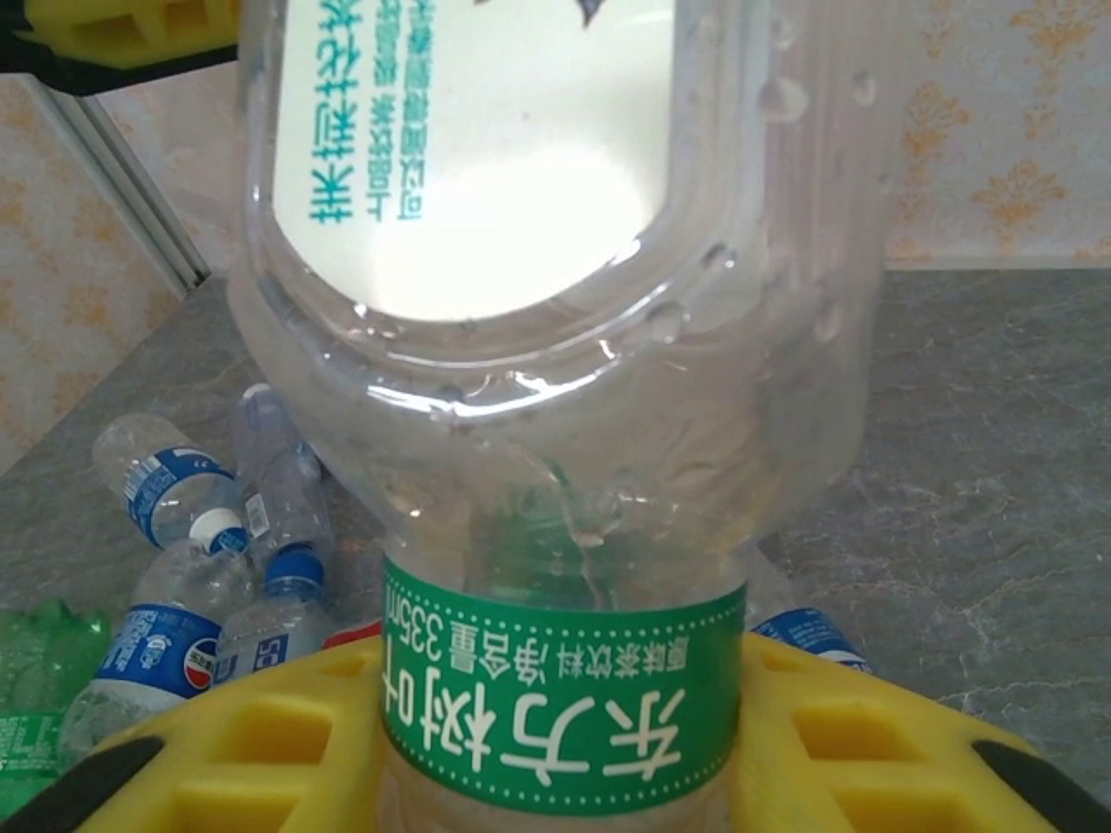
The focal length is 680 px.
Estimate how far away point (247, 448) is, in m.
0.47
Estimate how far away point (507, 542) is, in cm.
6.1
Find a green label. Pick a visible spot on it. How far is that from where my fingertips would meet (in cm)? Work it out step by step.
Where the fingertips would meet: at (565, 666), depth: about 9.3 cm
Green label: at (565, 696), depth: about 6.0 cm
Ahead = object depth - fingertip depth = 6.0 - 9.3 = -3.3 cm
Right of the fingertips: about 0.0 cm
Down from the fingertips: about -1.0 cm
Straight-line distance = sqrt(ahead^2 + right^2 + down^2) = sqrt((-3.3)^2 + 0.0^2 + (-1.0)^2) = 3.4 cm
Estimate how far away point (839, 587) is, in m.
0.36
